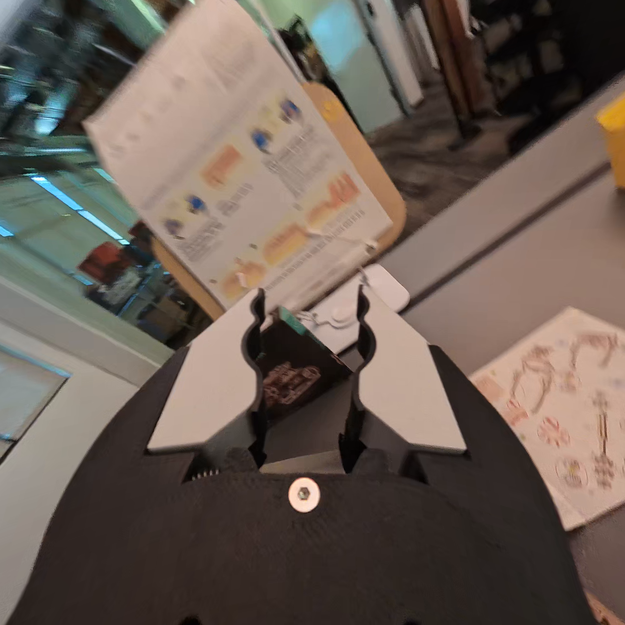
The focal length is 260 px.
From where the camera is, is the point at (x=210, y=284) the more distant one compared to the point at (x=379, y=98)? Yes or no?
no

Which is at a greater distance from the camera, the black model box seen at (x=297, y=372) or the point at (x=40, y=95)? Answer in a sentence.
Checking the black model box seen at (x=297, y=372) against the point at (x=40, y=95), the farther from the camera turns out to be the point at (x=40, y=95).

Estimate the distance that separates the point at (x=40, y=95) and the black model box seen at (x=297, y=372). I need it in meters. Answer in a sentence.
The point at (x=40, y=95) and the black model box seen at (x=297, y=372) are 4.56 metres apart.

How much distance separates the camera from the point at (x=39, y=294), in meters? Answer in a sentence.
Looking through the camera, the point at (x=39, y=294) is about 2.65 metres away.

